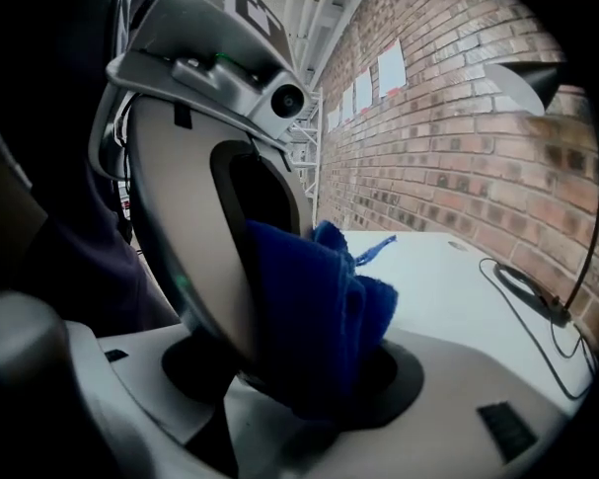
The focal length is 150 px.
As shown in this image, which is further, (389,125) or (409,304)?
(389,125)

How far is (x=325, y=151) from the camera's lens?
1551 mm

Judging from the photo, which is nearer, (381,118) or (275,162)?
(275,162)

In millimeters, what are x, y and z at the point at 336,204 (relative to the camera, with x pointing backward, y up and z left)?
(-1345, 320, -339)

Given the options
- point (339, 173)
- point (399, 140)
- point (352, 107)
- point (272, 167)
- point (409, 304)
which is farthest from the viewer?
point (339, 173)

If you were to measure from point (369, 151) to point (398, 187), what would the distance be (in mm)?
340

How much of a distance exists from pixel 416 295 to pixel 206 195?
0.212 meters

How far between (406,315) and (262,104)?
206 mm

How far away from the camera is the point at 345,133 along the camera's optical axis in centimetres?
103.5

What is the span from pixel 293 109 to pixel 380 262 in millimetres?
217

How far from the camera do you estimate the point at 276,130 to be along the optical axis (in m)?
0.089

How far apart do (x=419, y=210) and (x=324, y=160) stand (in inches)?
55.04

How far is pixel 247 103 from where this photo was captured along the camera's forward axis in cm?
6.3

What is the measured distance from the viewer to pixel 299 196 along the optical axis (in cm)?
10.6

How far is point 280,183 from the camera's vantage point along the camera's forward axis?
92 millimetres

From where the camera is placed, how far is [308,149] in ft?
7.037

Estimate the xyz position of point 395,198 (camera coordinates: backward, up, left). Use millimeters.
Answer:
(-623, 193, -449)

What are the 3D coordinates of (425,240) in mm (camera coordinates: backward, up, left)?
(-301, -2, -304)

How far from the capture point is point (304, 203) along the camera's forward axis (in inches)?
4.28

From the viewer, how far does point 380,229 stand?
74.1cm

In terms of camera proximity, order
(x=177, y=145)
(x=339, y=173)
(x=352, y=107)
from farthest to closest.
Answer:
(x=339, y=173), (x=352, y=107), (x=177, y=145)

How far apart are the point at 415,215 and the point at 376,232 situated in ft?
1.160

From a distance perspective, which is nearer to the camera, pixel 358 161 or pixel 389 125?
pixel 389 125
